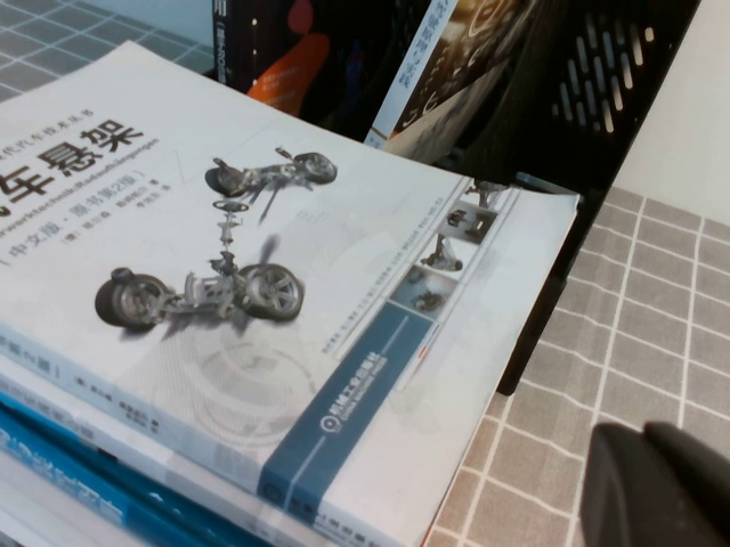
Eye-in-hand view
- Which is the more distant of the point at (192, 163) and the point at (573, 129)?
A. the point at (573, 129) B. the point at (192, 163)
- A. the point at (573, 129)
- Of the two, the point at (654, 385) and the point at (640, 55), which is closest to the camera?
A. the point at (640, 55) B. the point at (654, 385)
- B. the point at (654, 385)
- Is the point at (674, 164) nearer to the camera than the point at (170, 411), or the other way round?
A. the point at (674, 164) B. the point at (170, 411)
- B. the point at (170, 411)
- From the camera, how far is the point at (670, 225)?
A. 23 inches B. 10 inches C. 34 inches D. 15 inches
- A. 23 inches
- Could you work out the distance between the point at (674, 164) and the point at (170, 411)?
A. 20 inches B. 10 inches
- A. 20 inches
